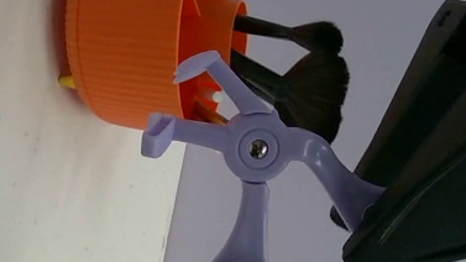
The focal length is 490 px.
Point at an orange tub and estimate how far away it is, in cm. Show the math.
Location: (139, 20)
Edge pixels: (66, 23), (233, 32)
Span in pixels = sqrt((233 - 66)^2 + (32 - 23)^2) = 167 px
Actual span: about 11.1 cm
Distance from the camera = focal length * actual span / span in pixels = 490 * 11.1 / 167 = 32.6 cm
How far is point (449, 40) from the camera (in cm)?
14.3
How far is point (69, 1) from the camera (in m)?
0.315
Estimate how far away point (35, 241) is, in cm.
35.3
